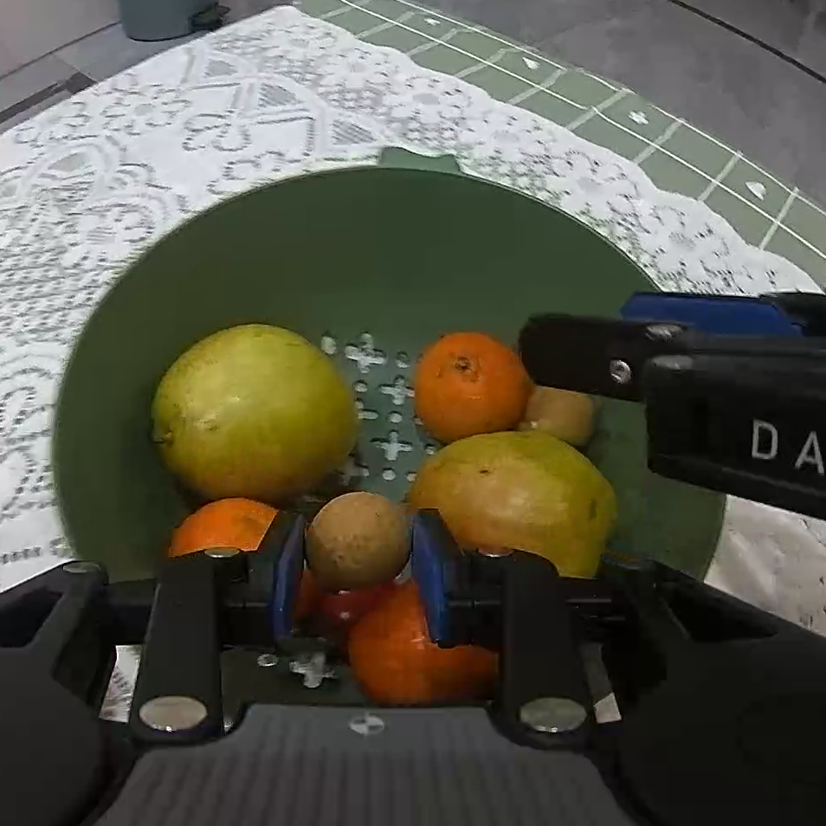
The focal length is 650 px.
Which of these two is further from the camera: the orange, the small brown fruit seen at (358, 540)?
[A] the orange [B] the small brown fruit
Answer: [A] the orange
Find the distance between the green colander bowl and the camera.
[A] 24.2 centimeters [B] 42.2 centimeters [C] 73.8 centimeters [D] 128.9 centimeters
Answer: [A] 24.2 centimeters
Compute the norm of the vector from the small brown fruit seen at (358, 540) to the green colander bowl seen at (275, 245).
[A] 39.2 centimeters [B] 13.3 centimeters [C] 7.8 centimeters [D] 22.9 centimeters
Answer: [B] 13.3 centimeters
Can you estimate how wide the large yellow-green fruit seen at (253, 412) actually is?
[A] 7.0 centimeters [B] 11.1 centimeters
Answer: [A] 7.0 centimeters
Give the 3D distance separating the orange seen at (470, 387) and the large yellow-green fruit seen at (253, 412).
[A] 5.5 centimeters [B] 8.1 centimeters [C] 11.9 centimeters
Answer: [B] 8.1 centimeters
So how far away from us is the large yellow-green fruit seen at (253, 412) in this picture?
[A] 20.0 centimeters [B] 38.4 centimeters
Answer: [A] 20.0 centimeters
